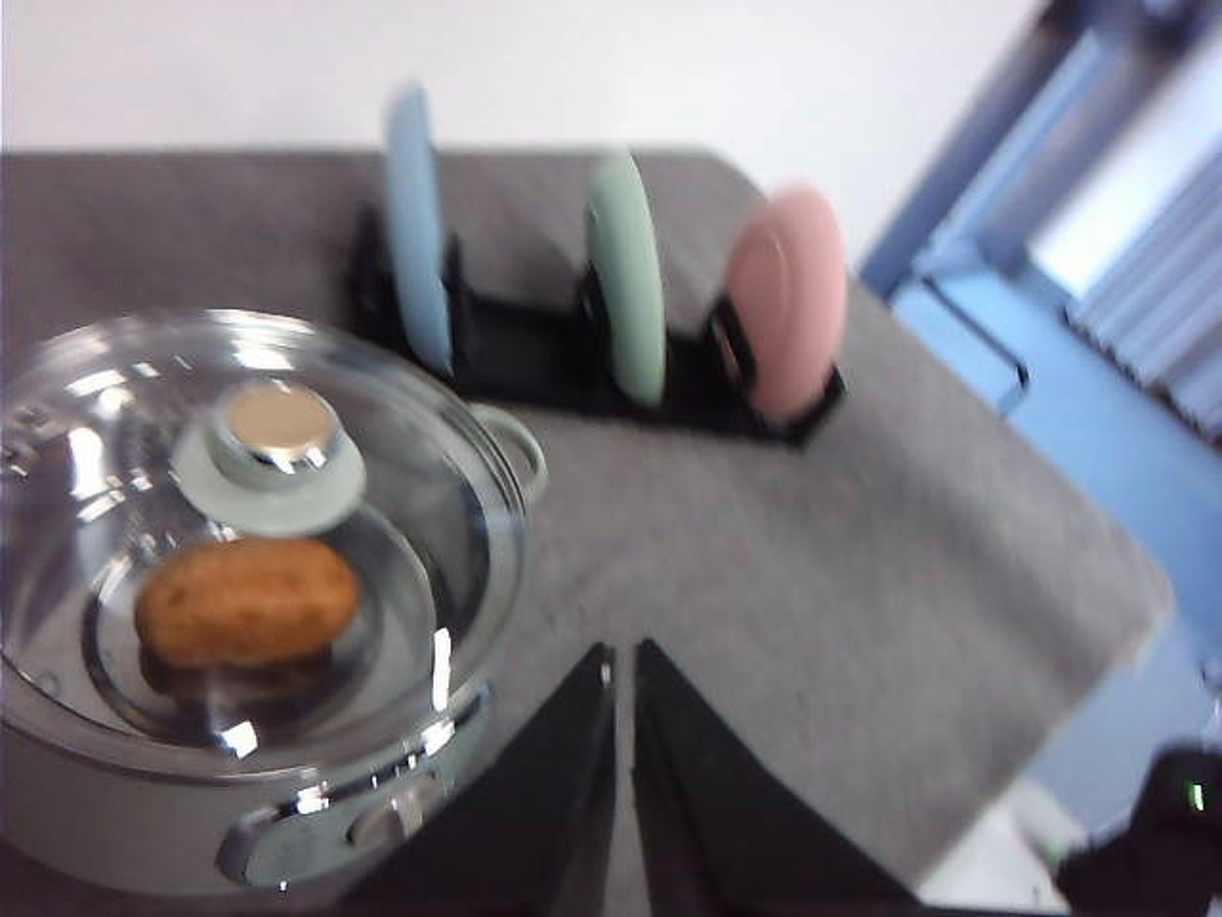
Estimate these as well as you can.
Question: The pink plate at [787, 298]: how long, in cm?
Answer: 16.8cm.

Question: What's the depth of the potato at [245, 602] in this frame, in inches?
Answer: That's 15.3in.

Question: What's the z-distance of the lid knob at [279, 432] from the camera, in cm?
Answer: 33.5cm or so.

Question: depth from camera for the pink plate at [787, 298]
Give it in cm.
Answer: Around 67.8cm.

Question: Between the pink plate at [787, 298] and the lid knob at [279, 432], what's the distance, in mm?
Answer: They're about 443mm apart.

